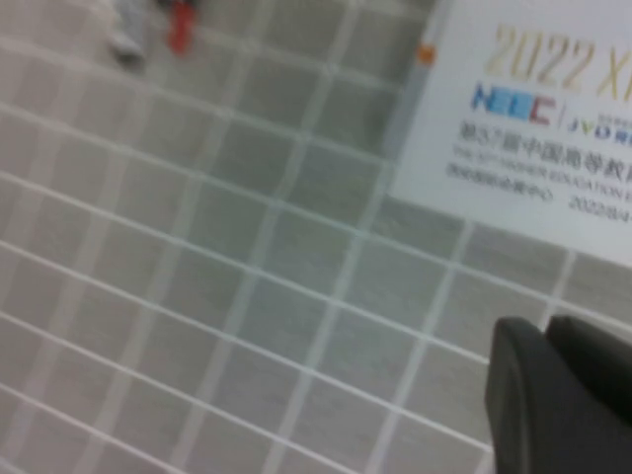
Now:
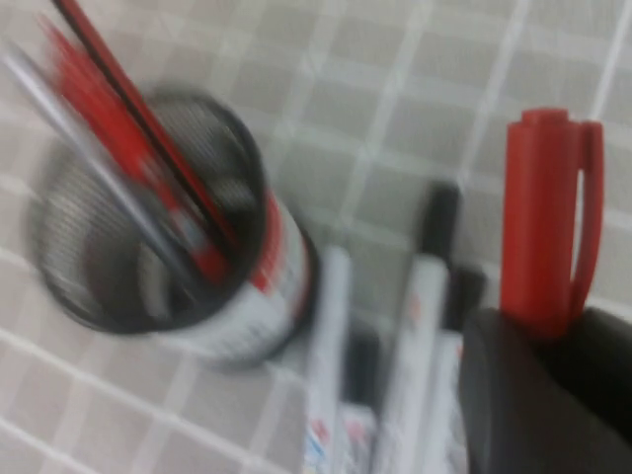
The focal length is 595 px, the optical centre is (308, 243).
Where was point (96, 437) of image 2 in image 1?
out of view
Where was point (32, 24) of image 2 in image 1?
out of view
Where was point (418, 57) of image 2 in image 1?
out of view
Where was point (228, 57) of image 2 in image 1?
out of view
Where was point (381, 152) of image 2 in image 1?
out of view
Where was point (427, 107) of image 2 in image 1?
out of view
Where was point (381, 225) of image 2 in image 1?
out of view
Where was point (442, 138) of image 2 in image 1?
out of view
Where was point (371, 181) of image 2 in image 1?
out of view
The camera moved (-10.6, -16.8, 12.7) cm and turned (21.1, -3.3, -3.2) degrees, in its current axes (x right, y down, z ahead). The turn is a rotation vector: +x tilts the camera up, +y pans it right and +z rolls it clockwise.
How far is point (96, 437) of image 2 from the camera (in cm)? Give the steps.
Match in image 1: out of view, so can't triangulate
Depth ~ 30.4 cm
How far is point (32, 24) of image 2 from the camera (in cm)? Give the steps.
Match in image 1: out of view, so can't triangulate
Depth ~ 40.4 cm
